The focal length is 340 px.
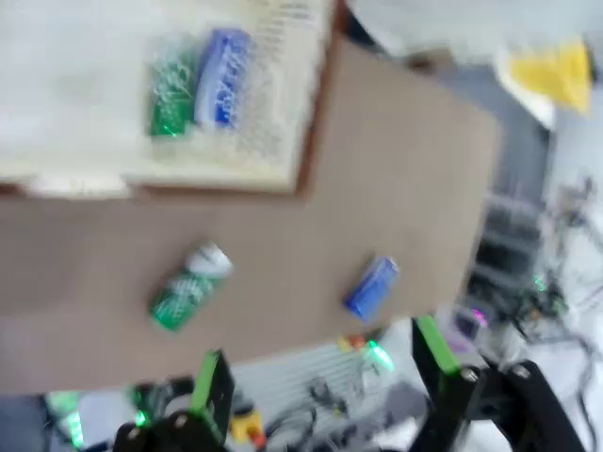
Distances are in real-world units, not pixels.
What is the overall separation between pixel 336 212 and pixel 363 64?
0.268 meters

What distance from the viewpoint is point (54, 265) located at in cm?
36.3

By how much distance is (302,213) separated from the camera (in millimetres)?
567

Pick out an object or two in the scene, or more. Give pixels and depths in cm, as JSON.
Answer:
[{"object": "blue can", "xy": [221, 75], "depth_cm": 37.2}, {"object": "green can", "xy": [172, 90], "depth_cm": 34.7}]

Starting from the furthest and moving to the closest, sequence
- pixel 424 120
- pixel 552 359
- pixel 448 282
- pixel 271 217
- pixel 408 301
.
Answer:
pixel 552 359 > pixel 448 282 > pixel 408 301 > pixel 424 120 > pixel 271 217

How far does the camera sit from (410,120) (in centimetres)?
64.1

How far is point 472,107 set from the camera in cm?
75.6

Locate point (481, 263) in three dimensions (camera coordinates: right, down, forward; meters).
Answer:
(1.542, 0.267, 2.661)

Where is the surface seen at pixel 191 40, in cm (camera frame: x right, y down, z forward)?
(-14.4, -24.8, 38.0)

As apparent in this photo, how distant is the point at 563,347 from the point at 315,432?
2232mm

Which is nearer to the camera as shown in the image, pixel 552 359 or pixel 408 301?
pixel 408 301

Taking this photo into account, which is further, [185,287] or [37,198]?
[185,287]

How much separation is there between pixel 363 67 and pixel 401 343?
77.6cm

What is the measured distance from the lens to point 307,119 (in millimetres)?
292

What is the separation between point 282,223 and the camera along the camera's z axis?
54.9 cm

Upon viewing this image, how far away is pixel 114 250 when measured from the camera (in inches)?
16.09

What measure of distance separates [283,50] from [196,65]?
0.399ft

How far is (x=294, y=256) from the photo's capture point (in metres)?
0.584
